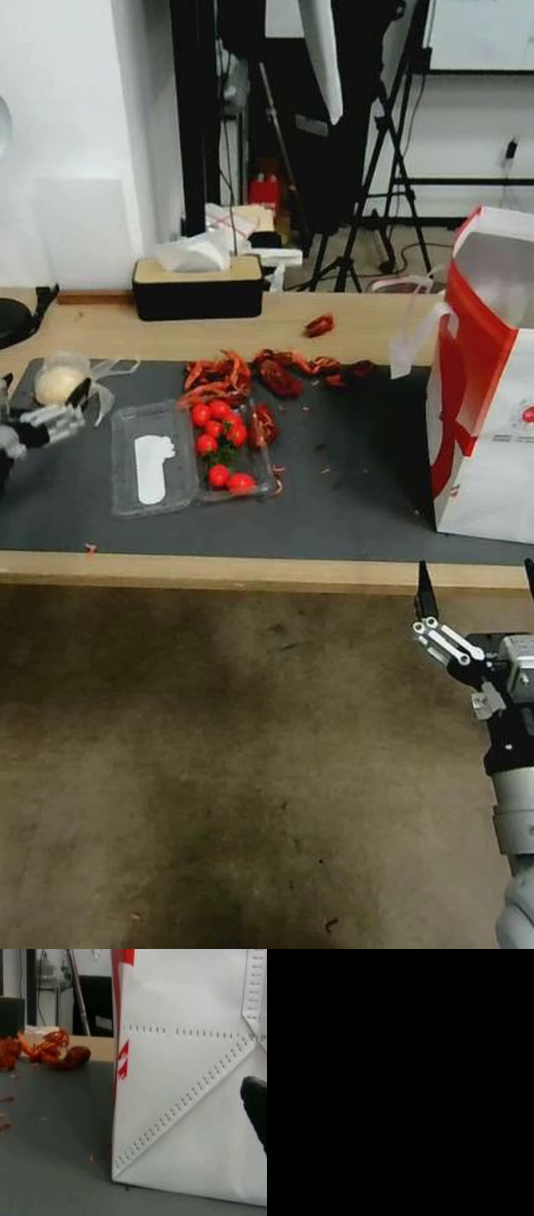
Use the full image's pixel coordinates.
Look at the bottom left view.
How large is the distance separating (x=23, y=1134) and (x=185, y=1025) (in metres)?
0.196

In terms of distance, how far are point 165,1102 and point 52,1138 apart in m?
0.141

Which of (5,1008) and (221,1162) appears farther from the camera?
(5,1008)

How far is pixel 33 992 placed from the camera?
4.303 feet

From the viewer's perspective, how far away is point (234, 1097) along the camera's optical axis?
239mm

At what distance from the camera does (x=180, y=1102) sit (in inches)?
9.43

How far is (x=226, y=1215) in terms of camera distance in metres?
0.245

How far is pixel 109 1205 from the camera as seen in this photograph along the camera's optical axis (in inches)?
9.32

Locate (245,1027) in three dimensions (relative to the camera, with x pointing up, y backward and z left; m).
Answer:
(0.030, -0.230, -0.080)

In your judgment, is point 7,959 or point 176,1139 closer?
point 176,1139

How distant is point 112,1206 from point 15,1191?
80 mm

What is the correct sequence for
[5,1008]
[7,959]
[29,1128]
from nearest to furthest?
[29,1128]
[5,1008]
[7,959]

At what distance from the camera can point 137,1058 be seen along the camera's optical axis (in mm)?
233

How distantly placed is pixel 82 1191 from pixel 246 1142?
131 millimetres

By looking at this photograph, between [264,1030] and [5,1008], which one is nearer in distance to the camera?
[264,1030]

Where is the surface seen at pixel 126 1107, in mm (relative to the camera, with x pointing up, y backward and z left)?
(-14, -241, 6)

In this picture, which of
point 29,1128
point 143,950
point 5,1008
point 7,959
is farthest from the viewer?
point 7,959

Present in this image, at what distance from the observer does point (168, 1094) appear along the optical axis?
23.8 cm

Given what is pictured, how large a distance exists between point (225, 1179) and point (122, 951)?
0.508 feet

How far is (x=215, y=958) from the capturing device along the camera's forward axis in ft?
0.728

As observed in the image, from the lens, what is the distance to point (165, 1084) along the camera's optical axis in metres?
0.237

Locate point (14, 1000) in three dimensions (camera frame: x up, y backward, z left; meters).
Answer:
(0.152, -0.699, 0.293)

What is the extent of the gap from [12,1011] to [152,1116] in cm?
57.8
